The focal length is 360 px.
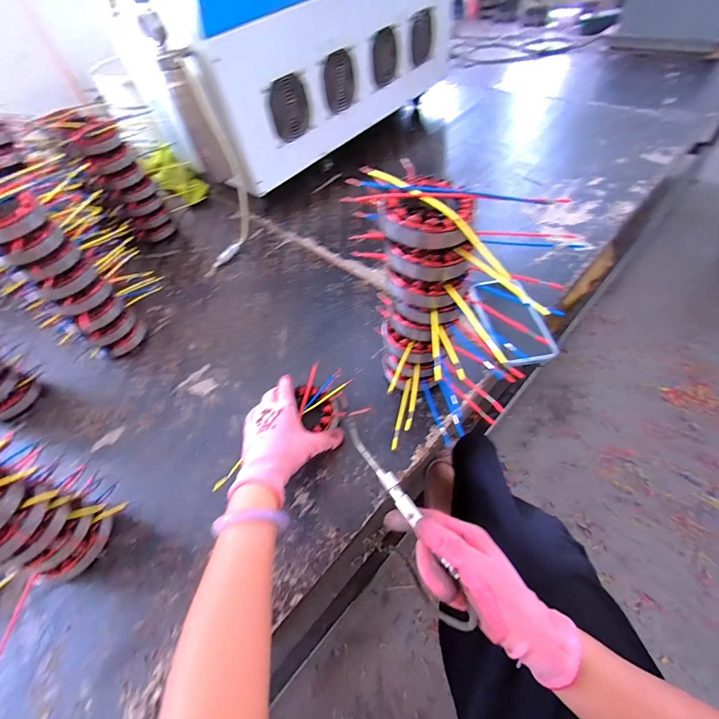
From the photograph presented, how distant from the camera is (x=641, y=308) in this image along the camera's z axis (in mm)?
1129

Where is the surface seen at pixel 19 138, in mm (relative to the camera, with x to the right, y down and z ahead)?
(-596, -387, 627)

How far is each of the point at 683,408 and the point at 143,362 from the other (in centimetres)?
131.3

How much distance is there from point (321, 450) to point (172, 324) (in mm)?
396

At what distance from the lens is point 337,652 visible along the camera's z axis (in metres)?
0.77

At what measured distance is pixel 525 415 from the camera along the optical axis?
1026 millimetres

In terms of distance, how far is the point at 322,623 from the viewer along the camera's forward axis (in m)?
0.69

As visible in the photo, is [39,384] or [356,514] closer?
[356,514]

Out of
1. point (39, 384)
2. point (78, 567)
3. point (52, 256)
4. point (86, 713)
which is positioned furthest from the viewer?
point (39, 384)

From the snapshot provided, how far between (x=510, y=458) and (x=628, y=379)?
449 millimetres

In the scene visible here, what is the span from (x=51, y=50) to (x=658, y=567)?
211.6cm

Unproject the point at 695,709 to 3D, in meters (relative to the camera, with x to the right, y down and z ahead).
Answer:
(0.263, 0.274, 0.280)

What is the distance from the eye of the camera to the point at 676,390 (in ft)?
3.29

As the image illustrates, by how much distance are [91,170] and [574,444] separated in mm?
1260

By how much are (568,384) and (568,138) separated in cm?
69.1

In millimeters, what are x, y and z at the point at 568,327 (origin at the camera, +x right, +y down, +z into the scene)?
(632, -96, 1080)

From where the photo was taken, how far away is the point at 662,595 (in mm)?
765

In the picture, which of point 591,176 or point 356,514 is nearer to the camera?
point 356,514

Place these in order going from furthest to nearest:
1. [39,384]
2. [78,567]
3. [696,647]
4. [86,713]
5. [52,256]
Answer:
1. [696,647]
2. [39,384]
3. [52,256]
4. [78,567]
5. [86,713]

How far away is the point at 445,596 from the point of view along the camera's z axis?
29.1cm

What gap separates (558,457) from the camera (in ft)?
3.15

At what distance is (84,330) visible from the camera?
1.801 ft

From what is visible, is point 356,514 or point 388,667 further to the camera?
point 388,667
